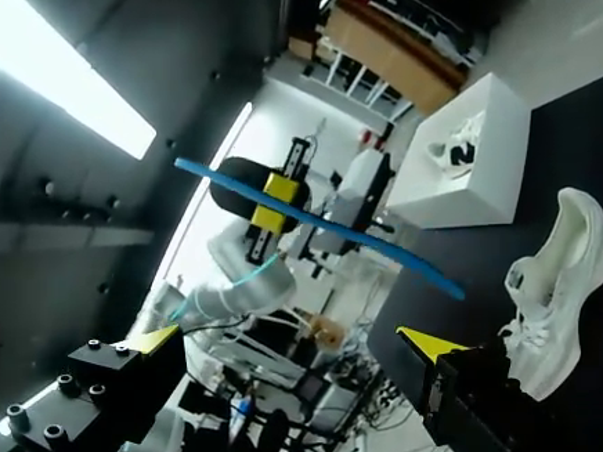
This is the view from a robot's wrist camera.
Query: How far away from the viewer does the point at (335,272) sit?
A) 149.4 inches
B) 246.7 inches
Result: A
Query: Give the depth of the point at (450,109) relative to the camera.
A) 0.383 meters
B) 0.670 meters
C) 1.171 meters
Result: B
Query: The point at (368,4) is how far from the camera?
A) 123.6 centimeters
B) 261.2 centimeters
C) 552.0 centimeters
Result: B
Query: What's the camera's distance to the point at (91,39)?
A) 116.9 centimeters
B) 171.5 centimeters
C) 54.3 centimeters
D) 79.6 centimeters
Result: B
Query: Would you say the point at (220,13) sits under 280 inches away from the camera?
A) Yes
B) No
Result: A
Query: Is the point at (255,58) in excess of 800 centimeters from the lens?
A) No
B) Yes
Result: A
